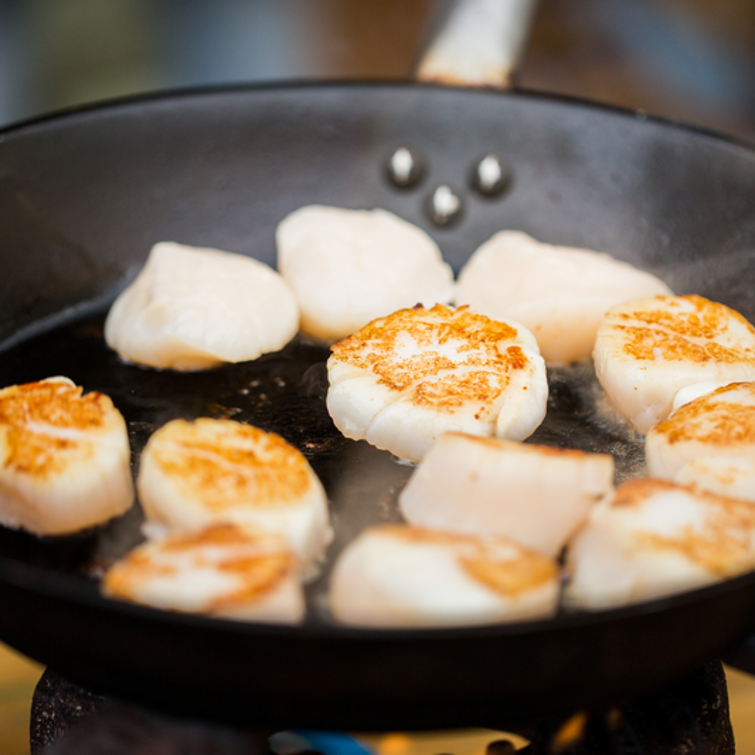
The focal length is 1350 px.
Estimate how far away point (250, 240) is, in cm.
40.0
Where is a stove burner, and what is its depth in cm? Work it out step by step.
Pixel: (564, 735)
Edges: (31, 730), (728, 724)
Size in pixels = √((728 − 31)² + (730 − 724)²) = 697 px
Actual size ≈ 14.5 cm
Distance from the camera = focal length × actual size ÷ size in pixels = 1350 × 14.5 ÷ 697 = 28.1 cm
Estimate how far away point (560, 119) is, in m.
0.40
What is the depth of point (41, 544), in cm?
28.1
